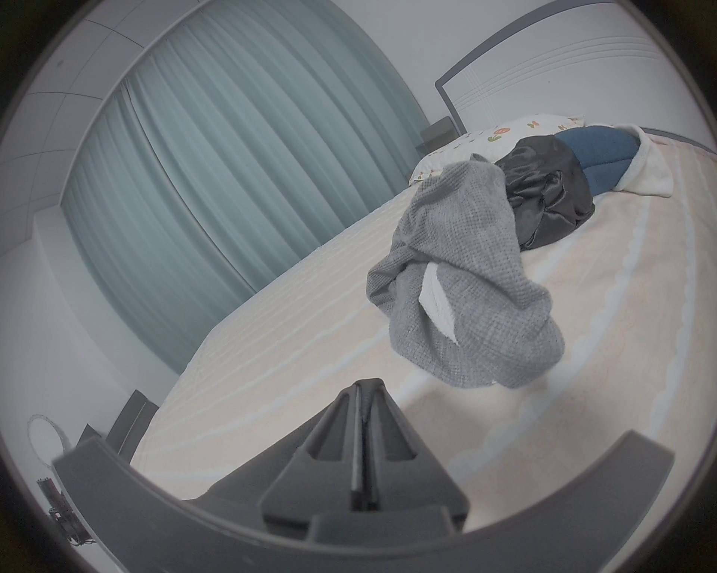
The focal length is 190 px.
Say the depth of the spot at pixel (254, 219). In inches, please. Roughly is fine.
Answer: 45 inches
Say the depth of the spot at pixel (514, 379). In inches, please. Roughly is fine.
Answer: 4 inches
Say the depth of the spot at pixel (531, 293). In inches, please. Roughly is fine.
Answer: 4 inches
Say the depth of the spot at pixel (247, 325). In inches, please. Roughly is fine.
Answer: 24 inches
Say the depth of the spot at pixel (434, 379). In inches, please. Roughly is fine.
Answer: 5 inches
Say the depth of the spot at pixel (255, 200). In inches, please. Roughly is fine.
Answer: 43 inches
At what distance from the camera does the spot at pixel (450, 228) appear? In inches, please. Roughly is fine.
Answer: 5 inches
